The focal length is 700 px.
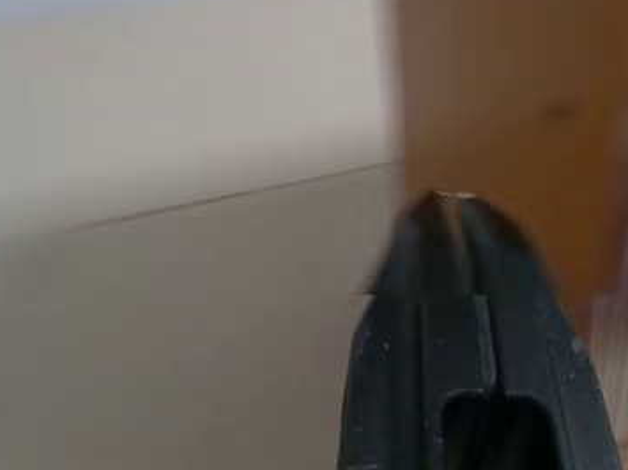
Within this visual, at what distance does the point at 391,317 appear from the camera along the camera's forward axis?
7.7 cm

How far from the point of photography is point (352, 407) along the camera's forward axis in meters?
0.07

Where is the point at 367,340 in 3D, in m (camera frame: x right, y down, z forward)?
(0.006, 0.011, 0.075)

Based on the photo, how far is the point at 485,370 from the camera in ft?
0.23

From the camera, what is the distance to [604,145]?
0.406 feet

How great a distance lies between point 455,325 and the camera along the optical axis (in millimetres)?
73

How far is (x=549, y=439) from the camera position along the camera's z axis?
0.07m

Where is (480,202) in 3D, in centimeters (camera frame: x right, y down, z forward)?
(2.5, -0.5, 10.2)

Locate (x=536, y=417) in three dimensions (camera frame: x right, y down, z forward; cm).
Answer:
(2.2, 1.8, 6.7)

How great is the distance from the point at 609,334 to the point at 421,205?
7.4 centimetres

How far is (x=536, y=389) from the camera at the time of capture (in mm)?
68

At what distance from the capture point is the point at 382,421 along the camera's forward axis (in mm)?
67

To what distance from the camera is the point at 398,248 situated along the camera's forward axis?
88 millimetres
